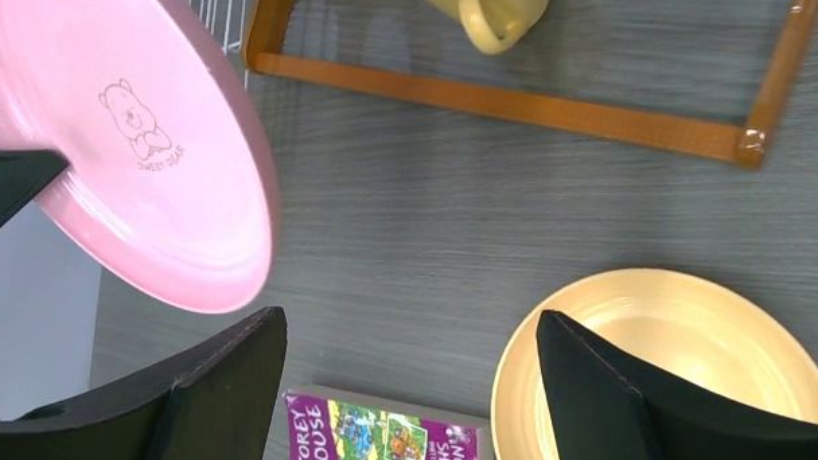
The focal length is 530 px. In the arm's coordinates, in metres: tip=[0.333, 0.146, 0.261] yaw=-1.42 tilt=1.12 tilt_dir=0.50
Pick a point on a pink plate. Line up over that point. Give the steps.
Pink plate: at (108, 73)
Where the gripper would land: (621, 323)
Offset right in the picture ≈ -0.148 m
Offset up in the picture ≈ 0.105 m
Picture right, in the arm's axes = (cos(yaw), sin(yaw)) = (cos(-1.42), sin(-1.42)) = (0.150, -0.989)
Picture up, in the arm's axes = (-sin(yaw), cos(yaw)) = (0.989, 0.150)
Move = offset right × picture right + offset up × picture up = -0.148 × (0.150, -0.989) + 0.105 × (0.989, 0.150) = (0.082, 0.162) m
New position = tip + move = (0.333, 0.146) + (0.082, 0.162) = (0.415, 0.308) m
Distance to move = √(0.082² + 0.162²) = 0.182 m
Already lined up (within 0.02 m)? 0.182 ≥ 0.02, so no
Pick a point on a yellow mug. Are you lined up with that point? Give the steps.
Yellow mug: at (495, 6)
Where the gripper would land: (621, 323)
Offset right in the picture ≈ -0.052 m
Offset up in the picture ≈ 0.199 m
Picture right, in the arm's axes = (cos(yaw), sin(yaw)) = (cos(-1.42), sin(-1.42)) = (0.150, -0.989)
Picture up, in the arm's axes = (-sin(yaw), cos(yaw)) = (0.989, 0.150)
Move = offset right × picture right + offset up × picture up = -0.052 × (0.150, -0.989) + 0.199 × (0.989, 0.150) = (0.189, 0.081) m
New position = tip + move = (0.333, 0.146) + (0.189, 0.081) = (0.522, 0.227) m
Distance to move = √(0.189² + 0.081²) = 0.206 m
Lined up (within 0.02 m)? 0.206 ≥ 0.02, so no
